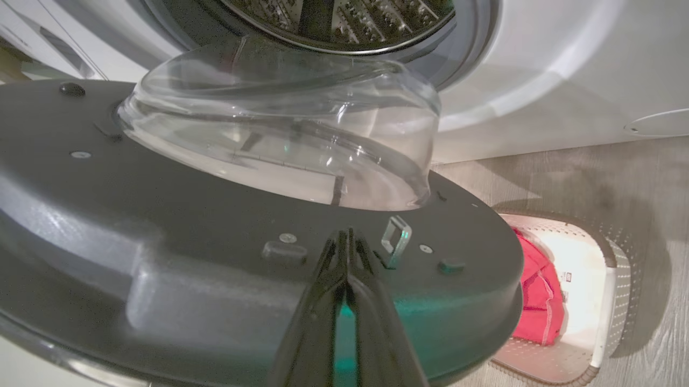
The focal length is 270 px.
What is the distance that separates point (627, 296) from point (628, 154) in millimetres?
224

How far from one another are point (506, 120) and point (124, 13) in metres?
0.465

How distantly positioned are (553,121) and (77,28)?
55.6 cm

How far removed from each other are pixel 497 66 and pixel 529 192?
383 millimetres

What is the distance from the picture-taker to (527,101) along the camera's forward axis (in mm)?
314

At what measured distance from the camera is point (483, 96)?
328mm

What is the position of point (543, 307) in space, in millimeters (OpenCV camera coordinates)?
(342, 192, 445)

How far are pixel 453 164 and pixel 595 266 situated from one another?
37.8cm

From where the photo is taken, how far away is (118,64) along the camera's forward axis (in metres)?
0.316

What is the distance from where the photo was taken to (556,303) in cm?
43.5

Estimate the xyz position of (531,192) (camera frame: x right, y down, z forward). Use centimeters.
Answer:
(38.5, -0.7, 53.7)

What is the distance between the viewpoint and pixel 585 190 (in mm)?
454

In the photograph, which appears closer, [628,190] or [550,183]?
[628,190]

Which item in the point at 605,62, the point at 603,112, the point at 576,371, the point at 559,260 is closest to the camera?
the point at 605,62

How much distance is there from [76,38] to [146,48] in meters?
0.068

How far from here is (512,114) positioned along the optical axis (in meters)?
0.355

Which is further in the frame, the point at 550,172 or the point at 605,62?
the point at 550,172

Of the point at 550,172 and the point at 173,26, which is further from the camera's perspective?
the point at 550,172

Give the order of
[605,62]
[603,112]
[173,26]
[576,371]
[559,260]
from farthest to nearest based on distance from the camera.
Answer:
[559,260] > [576,371] > [603,112] > [173,26] > [605,62]

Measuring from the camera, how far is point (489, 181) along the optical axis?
62.3 cm

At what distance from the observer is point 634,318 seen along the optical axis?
0.367 m

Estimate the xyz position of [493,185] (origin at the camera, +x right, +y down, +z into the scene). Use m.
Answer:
(0.347, -0.023, 0.613)

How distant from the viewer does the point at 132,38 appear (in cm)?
26.8
